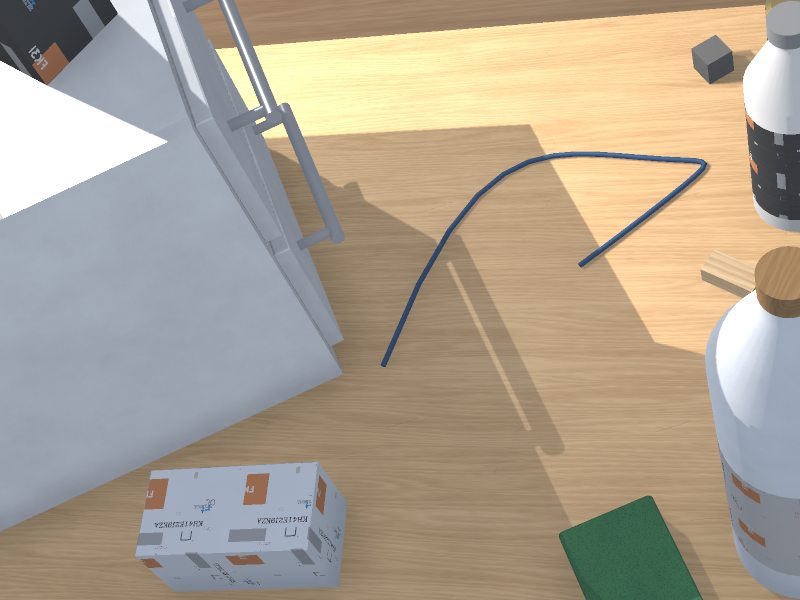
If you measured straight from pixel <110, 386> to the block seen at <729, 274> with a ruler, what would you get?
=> 45.5 cm
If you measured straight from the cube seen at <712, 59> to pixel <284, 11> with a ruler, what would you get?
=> 68.0 cm
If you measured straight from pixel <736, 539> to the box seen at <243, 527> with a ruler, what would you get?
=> 32.5 cm
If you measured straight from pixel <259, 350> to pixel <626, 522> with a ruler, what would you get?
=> 29.2 cm
